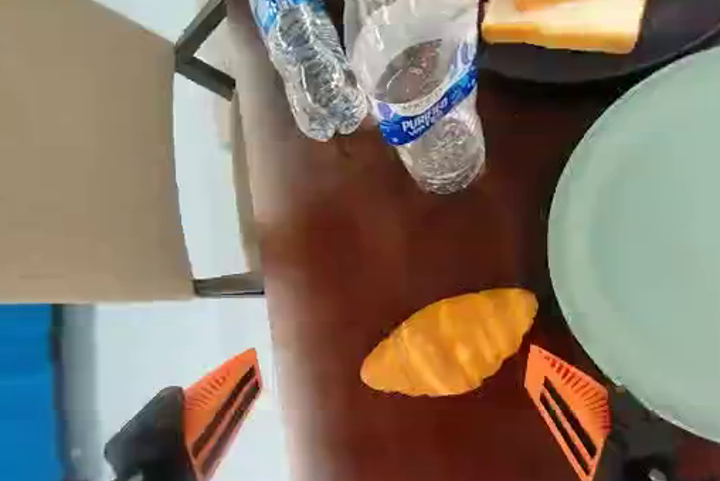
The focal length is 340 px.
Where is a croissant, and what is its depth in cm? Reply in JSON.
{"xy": [451, 345], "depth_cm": 22.8}
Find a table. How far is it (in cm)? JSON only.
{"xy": [366, 476], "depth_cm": 28.4}
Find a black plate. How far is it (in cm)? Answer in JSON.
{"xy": [703, 7], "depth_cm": 22.2}
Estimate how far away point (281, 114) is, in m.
0.337
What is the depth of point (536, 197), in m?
0.261
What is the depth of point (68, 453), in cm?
147.4
